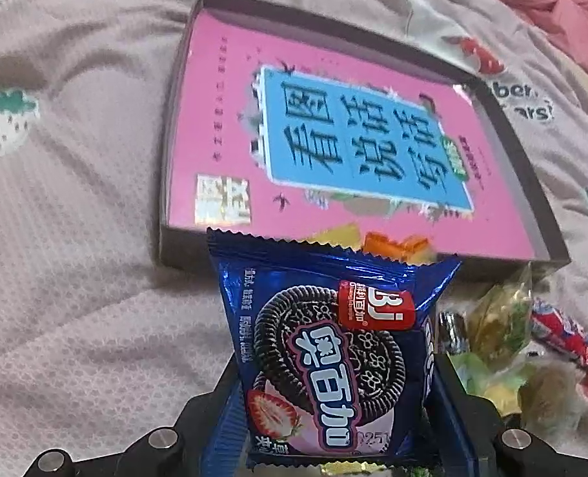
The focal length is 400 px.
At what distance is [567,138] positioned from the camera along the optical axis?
1.321 ft

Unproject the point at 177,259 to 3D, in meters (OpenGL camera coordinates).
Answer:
(-0.055, -0.009, -0.184)

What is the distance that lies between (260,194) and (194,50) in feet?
0.43

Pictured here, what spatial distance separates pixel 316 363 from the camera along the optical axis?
0.10 metres

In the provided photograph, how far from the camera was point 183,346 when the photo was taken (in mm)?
168

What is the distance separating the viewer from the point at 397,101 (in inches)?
13.08

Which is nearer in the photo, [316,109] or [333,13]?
[316,109]

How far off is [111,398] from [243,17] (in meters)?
0.29

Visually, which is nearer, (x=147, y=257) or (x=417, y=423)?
(x=417, y=423)

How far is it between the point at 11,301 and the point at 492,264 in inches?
10.71

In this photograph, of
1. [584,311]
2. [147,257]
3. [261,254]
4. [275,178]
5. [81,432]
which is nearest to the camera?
[261,254]

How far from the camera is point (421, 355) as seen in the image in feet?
0.31

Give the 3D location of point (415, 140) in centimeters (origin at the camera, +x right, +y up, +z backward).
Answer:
(9.9, 8.3, -31.2)

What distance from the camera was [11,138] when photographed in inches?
7.31

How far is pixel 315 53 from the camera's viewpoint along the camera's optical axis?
1.061 ft

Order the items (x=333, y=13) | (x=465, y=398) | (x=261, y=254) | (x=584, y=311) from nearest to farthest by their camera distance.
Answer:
(x=465, y=398) → (x=261, y=254) → (x=584, y=311) → (x=333, y=13)

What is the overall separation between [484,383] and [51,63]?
343 millimetres

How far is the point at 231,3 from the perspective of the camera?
0.29 m

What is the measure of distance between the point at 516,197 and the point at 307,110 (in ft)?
0.67

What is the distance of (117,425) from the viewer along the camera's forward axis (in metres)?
0.14

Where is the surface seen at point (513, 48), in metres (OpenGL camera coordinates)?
(0.339, 0.313, -0.515)

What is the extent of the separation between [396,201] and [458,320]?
0.302 feet

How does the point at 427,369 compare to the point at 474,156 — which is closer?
the point at 427,369
